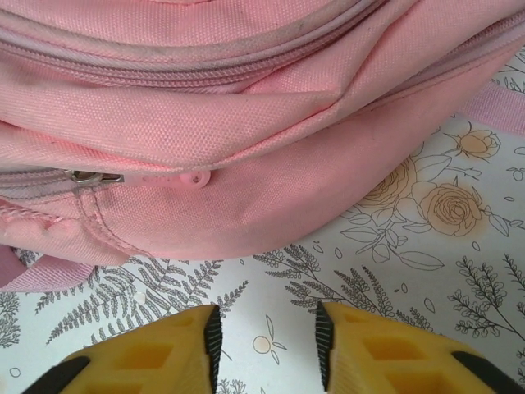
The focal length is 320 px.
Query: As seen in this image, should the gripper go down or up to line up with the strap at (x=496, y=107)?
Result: up
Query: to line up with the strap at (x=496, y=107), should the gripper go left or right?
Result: right
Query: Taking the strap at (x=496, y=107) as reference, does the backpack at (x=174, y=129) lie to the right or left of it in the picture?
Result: left
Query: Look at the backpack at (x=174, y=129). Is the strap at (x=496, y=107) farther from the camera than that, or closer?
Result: farther
